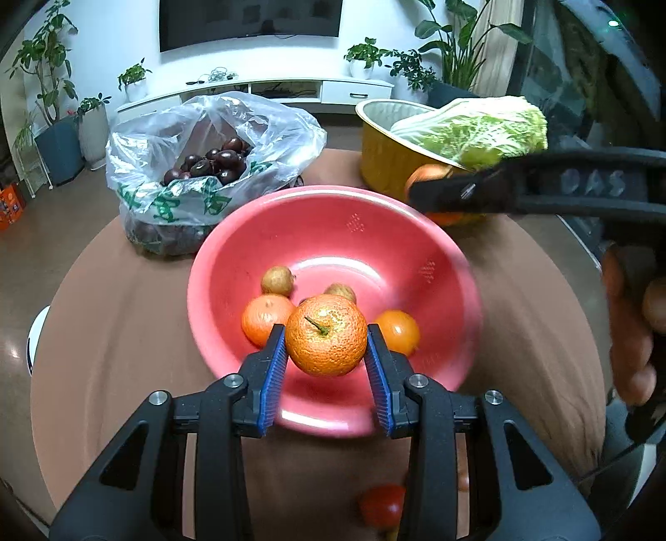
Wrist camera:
Looking through the camera, the napa cabbage at <483, 133> is about 0.183 m away.
Between the pink bowl at <333, 224> and the orange fruit at <428, 172>, the one that comes first in depth is the orange fruit.
Relative to the camera, the mandarin at <325, 334> sits at a depth of 0.101 m.
The actual distance between the pink bowl at <333, 224> and the orange fruit at <428, 172> is close to 0.111 m.
In this photo, of the spot at <325, 301> and the spot at <193, 108>, the more distant one is the spot at <193, 108>.
